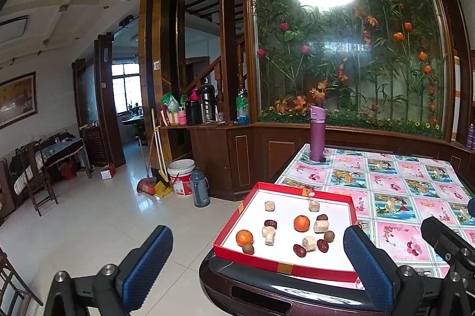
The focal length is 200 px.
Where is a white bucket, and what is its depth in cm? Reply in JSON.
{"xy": [179, 170], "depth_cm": 191.4}
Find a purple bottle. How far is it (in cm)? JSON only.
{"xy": [318, 114], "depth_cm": 72.5}
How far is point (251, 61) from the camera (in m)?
1.54
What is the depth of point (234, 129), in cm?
168.3
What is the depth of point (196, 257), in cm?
125.8
